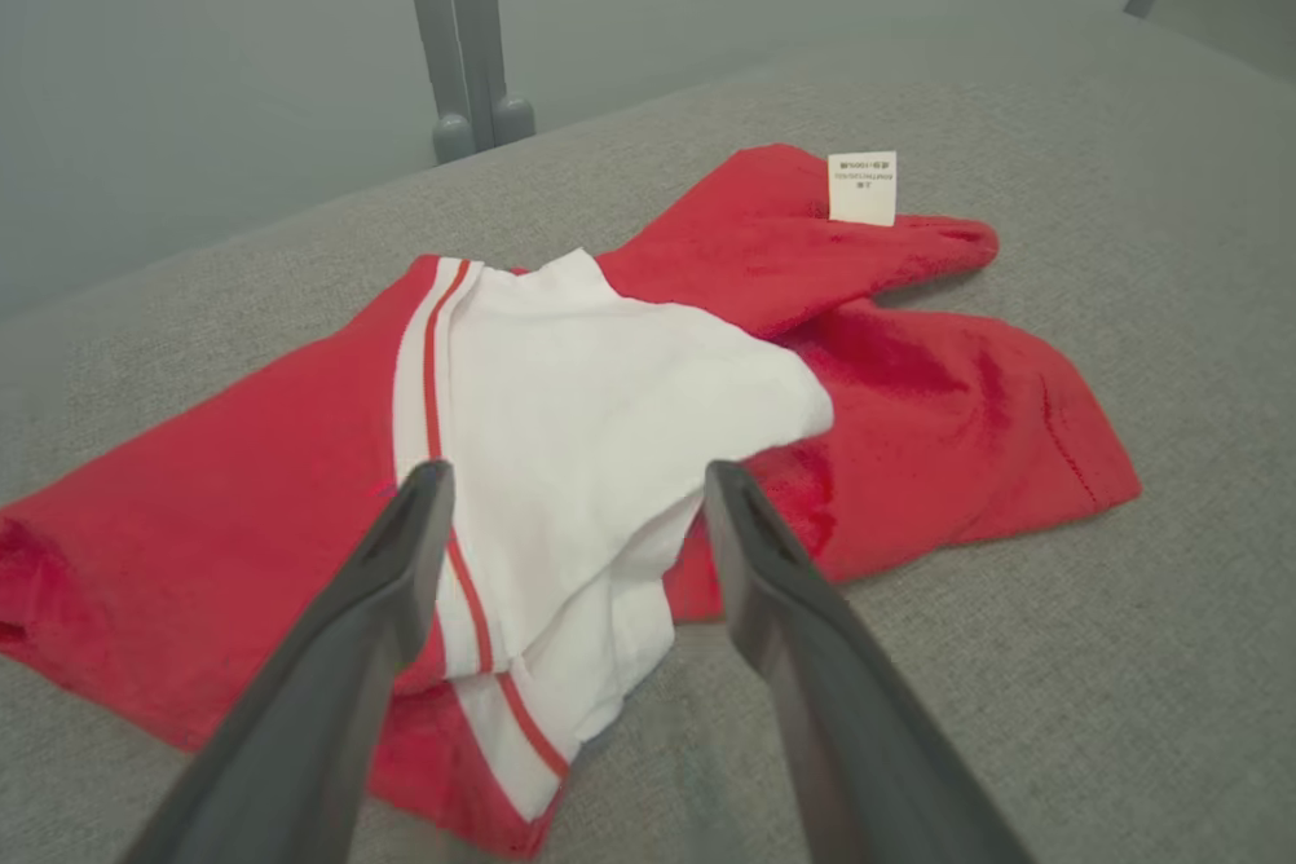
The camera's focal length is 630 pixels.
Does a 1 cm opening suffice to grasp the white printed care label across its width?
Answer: no
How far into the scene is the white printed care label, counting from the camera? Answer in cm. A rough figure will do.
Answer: approximately 24 cm
